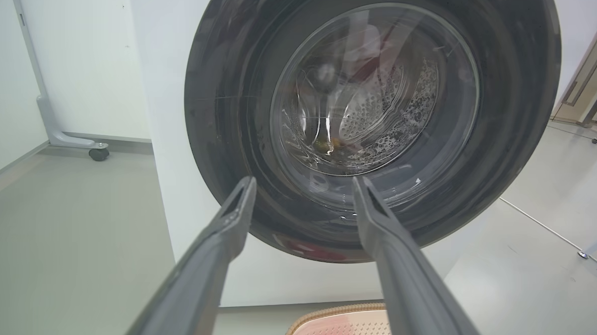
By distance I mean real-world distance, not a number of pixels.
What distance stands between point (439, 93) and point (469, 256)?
0.692 metres

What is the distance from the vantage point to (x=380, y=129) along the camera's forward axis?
0.368 meters

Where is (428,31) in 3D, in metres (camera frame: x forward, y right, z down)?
(0.274, 0.147, -0.154)

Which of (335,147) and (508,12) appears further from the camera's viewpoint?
(335,147)

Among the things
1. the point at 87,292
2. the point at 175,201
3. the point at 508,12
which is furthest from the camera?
the point at 87,292

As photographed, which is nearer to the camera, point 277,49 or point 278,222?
point 277,49

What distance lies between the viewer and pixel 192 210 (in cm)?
36.4

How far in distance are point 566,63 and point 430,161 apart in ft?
0.685

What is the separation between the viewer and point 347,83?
0.322 metres

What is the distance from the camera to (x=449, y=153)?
1.215 ft

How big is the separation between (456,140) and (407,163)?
3.02 inches

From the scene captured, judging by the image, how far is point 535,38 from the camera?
0.261 meters

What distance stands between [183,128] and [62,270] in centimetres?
52.4

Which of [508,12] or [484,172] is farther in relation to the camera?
[484,172]

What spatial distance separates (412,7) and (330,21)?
8.6 centimetres

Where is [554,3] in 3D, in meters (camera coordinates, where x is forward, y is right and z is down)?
(0.242, 0.272, -0.175)

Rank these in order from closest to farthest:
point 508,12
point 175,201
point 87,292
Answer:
1. point 508,12
2. point 175,201
3. point 87,292

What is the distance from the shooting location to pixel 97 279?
52.3 centimetres

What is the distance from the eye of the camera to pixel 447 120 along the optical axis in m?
0.354

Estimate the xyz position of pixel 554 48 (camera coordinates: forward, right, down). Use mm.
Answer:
(267, 297, -139)

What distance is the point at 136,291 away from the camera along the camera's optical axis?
51.8 centimetres

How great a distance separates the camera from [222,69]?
9.83 inches

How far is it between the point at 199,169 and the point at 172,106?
0.079 meters
